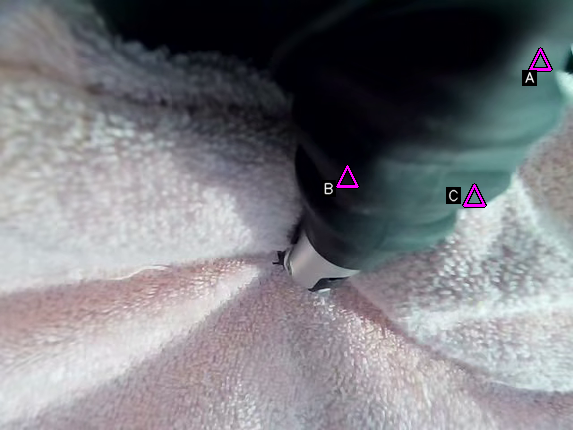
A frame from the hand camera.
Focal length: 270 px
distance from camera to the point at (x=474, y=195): 9 cm
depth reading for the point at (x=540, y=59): 6 cm
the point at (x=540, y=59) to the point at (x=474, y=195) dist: 4 cm
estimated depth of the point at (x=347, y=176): 9 cm
